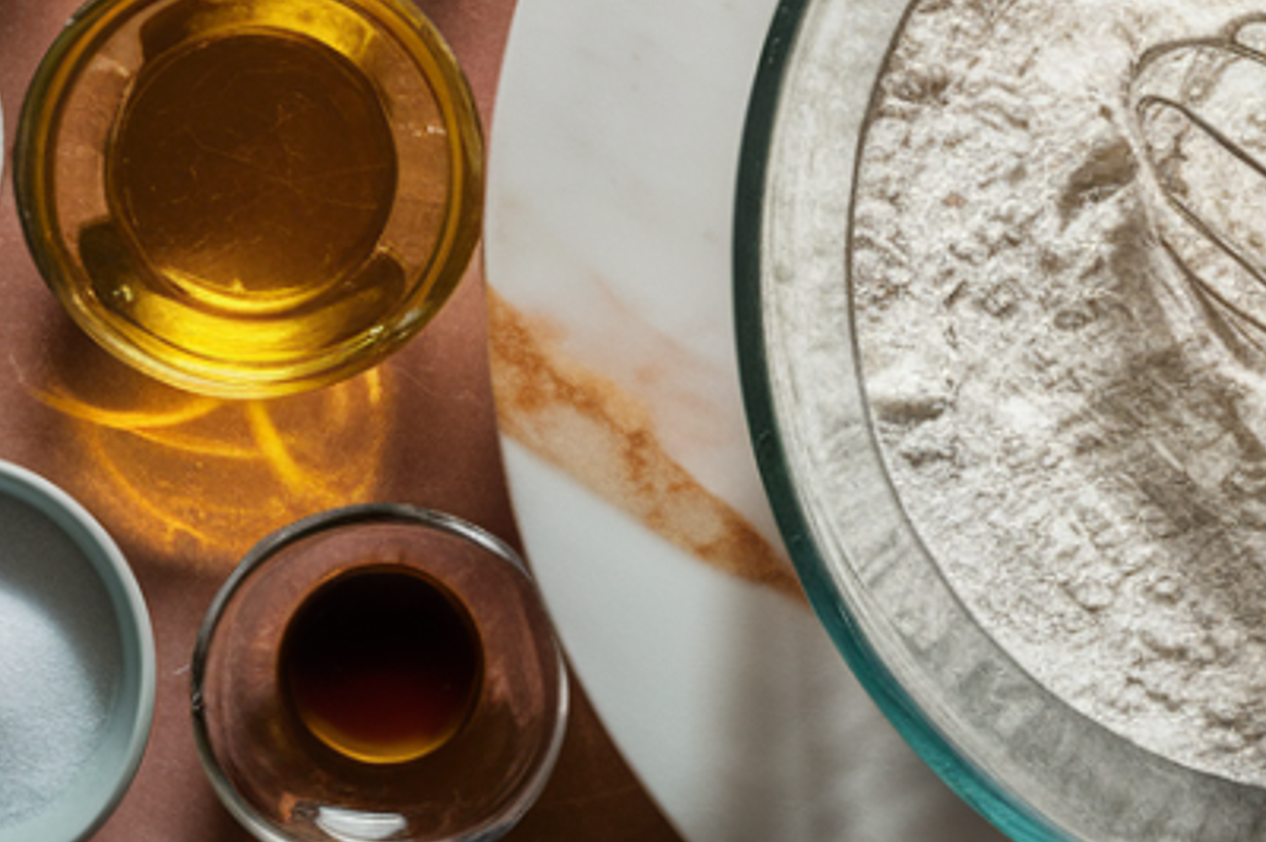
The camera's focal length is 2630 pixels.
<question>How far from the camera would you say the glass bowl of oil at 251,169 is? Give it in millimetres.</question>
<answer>roughly 646 mm</answer>
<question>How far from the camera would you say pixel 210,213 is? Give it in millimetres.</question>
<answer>roughly 647 mm</answer>
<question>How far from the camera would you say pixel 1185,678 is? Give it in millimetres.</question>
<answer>roughly 548 mm</answer>
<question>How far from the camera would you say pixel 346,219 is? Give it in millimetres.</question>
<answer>roughly 646 mm</answer>
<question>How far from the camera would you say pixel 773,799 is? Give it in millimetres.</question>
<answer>roughly 595 mm</answer>
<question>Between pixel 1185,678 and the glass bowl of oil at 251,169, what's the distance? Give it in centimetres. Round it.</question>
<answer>roughly 25 cm</answer>
